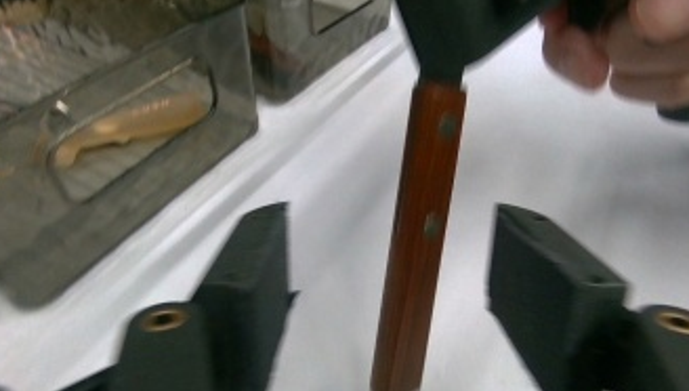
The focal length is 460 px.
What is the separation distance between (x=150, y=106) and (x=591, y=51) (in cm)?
20.8

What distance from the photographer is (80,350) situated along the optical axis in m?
0.172

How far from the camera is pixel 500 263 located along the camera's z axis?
0.307 feet

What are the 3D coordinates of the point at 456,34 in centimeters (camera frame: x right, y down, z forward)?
(2.6, -3.7, 10.5)

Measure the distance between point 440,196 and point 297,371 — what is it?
3.67 inches

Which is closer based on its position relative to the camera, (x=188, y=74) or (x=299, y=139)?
(x=188, y=74)

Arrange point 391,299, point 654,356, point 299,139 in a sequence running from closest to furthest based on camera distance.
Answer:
point 654,356
point 391,299
point 299,139

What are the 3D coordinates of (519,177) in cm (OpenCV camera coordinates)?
(9.7, -1.0, 25.0)

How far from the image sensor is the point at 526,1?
4.37 inches

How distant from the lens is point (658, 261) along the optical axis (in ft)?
0.691

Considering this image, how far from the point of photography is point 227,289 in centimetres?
7.1

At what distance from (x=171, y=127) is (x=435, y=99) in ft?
0.616

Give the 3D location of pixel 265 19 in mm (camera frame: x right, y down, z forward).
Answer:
(-43, -96, 252)

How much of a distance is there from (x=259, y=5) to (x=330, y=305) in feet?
0.538

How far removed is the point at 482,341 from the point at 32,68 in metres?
0.333

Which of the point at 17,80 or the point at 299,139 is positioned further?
the point at 17,80

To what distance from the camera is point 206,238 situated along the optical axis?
213 millimetres

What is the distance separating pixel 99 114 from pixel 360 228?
0.393ft

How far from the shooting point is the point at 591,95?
1.025 ft

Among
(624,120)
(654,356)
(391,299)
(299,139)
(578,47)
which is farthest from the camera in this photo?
(624,120)

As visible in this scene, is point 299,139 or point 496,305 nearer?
point 496,305

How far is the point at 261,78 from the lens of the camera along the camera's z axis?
0.284 m

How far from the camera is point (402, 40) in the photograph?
1.180ft
